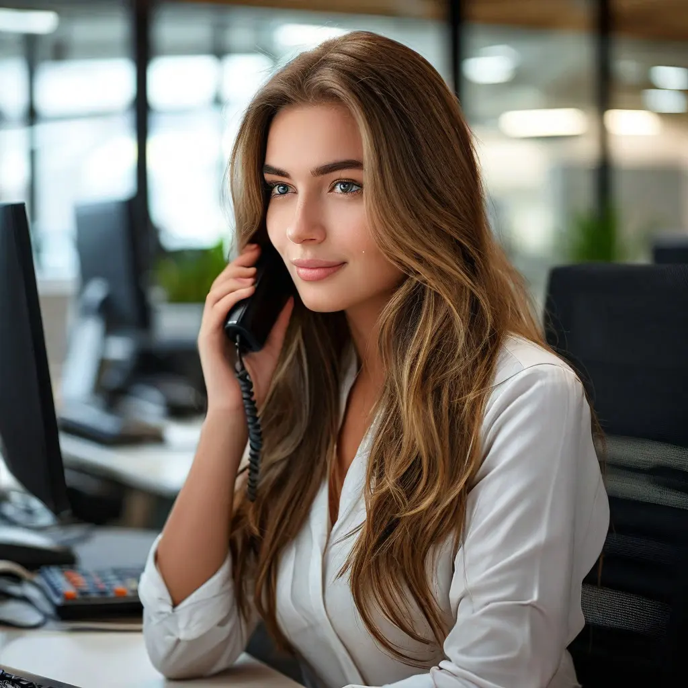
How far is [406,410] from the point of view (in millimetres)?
1172

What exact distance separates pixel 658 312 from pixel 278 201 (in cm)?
55

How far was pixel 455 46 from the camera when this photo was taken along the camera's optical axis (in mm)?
6742

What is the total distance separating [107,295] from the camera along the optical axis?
2729 millimetres

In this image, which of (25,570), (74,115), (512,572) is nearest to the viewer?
(512,572)

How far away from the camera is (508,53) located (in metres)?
6.80

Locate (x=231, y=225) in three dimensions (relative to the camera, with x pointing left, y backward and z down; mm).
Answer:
(180, -1493, -190)

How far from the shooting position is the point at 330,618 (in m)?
1.21

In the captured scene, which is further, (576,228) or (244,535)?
(576,228)

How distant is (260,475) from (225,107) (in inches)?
197

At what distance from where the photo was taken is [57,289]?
19.3ft

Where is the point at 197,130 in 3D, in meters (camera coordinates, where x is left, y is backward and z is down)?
(1.00, -6.34, -1.45)

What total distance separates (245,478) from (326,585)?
0.86ft

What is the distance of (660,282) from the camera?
130 cm

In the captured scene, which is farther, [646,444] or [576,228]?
[576,228]

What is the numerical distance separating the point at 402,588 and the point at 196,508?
0.34m

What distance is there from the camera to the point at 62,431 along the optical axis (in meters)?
2.67

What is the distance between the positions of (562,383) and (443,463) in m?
0.17

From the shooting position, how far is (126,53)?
6.25 metres

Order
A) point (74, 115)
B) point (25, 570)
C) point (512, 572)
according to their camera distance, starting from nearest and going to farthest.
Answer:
point (512, 572) → point (25, 570) → point (74, 115)

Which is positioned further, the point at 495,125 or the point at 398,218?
the point at 495,125

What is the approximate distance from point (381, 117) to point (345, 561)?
1.85 ft

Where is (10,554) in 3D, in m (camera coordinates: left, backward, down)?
(0.60, -1.67, 0.38)
